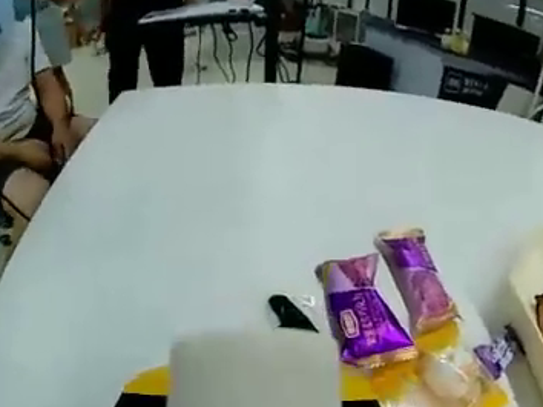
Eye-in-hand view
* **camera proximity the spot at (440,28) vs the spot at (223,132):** the spot at (223,132)
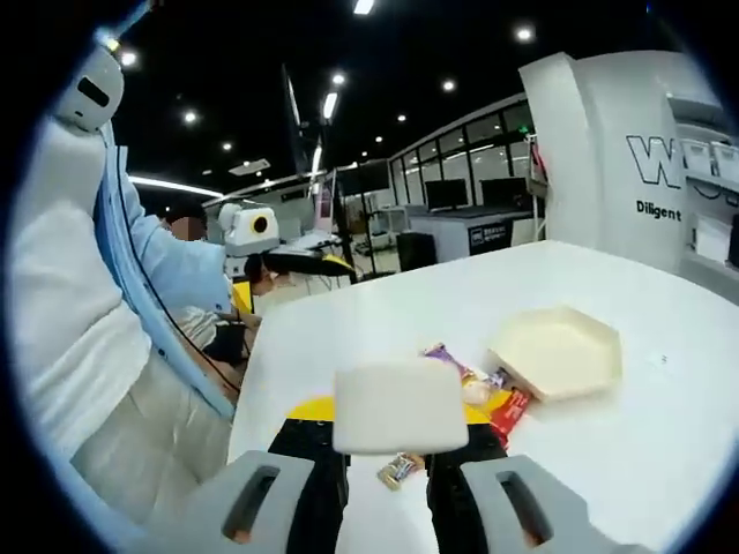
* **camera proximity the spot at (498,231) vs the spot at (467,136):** the spot at (498,231)
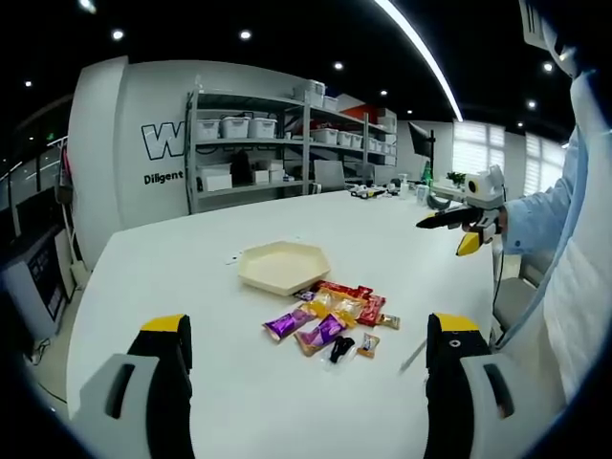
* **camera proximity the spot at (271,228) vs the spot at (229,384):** the spot at (229,384)
